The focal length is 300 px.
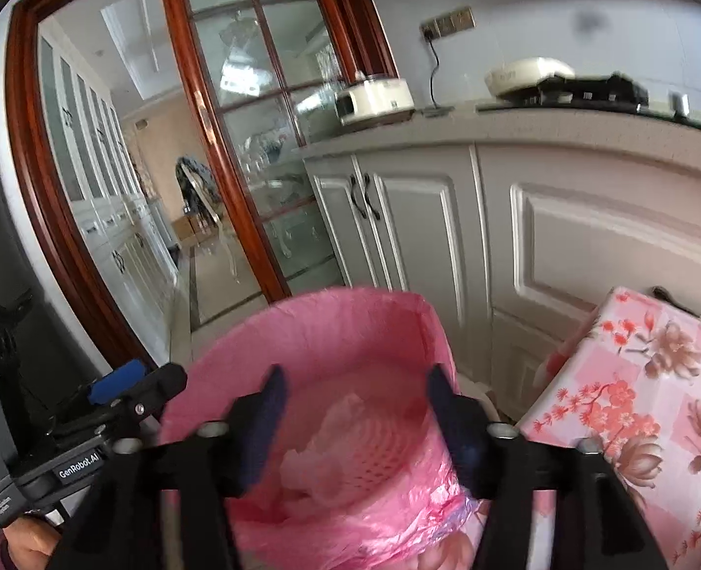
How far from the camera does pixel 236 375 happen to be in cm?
29.2

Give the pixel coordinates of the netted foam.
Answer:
[379, 449]

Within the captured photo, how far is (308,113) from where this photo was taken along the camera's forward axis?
1169 mm

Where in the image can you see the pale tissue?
(340, 415)

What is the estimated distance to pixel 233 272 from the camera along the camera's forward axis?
2442 millimetres

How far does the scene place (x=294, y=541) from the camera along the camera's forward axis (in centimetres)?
10.5

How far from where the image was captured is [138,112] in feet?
10.906

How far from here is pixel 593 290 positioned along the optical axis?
0.337m

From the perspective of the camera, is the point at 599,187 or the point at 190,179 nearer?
the point at 599,187

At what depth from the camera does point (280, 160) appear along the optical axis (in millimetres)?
1185

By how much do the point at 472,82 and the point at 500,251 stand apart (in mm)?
792

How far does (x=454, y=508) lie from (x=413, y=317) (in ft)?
0.480

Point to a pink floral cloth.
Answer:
(650, 390)

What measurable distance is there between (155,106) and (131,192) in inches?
106.11

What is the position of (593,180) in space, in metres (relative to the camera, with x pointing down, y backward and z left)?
(-0.132, -0.268, -0.296)

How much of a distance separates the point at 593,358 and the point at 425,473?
20.9 cm

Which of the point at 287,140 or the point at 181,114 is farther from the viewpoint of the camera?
the point at 181,114

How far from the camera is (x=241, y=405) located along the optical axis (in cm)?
9.2

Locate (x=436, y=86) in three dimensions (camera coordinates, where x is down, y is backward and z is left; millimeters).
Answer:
(-795, -989, -334)

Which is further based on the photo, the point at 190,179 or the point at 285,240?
the point at 190,179
